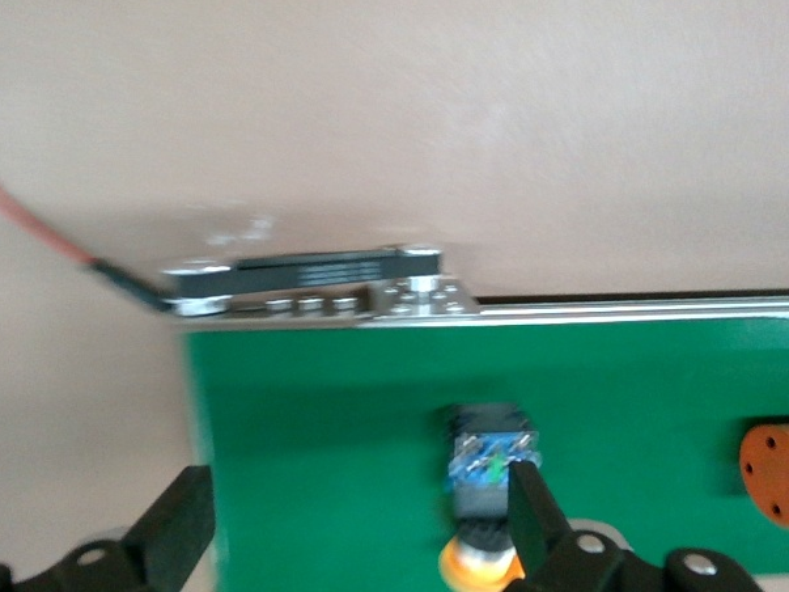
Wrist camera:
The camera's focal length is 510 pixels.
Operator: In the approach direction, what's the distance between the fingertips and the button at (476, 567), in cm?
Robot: That'd be 5.8 centimeters.
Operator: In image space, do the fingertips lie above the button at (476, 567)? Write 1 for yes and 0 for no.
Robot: 1.
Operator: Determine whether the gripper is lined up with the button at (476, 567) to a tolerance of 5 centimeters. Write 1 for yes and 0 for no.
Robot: 0
